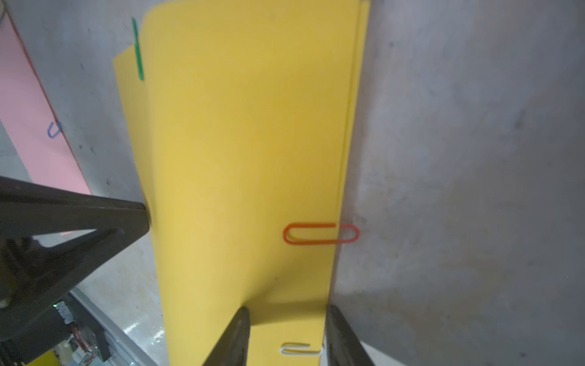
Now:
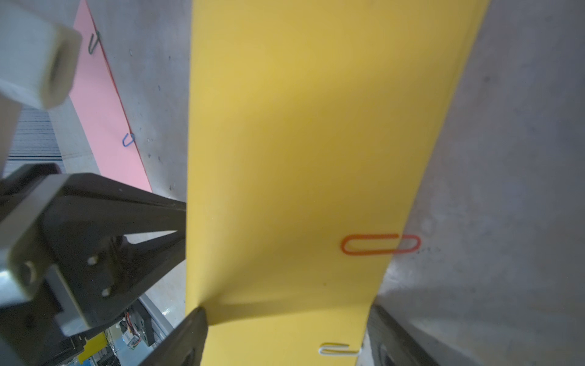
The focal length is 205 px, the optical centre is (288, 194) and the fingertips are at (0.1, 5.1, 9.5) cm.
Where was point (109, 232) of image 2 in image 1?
[7, 234]
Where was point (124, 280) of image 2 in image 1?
[30, 288]
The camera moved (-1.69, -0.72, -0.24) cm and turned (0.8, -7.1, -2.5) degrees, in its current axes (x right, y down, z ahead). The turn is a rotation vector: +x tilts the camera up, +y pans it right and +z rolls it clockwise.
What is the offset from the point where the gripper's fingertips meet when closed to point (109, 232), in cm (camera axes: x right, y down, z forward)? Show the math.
Same point in image 1: (7, 234)
Lens distortion: small
With the camera's turn undone = (7, 234) rotated by (-0.8, 7.1, 2.5) degrees = (68, 221)
Shift in x = 68 - 109 = -41 px
Pixels from centre = 68 - 288 = -220 px
Depth = (focal length · move right - pixels from centre · move ahead) / shift = (205 · (-1.69) - (-220) · (-0.24)) / (-41) = (-346.45 - 52.8) / (-41) = -399.25 / (-41) = 9.7 cm
Right of the camera = (x - centre x) · depth / focal length = (109 - 288) · 9.7 / 205 = -8.5 cm
Down from the camera = (y - centre y) · depth / focal length = (232 - 194) · 9.7 / 205 = 1.8 cm
From the fingertips = (right, down, depth) - fingertips = (-8.5, 1.8, 9.7) - (0.1, 5.1, 9.5) = (-8.6, -3.3, 0.2) cm
Between the fingers? no
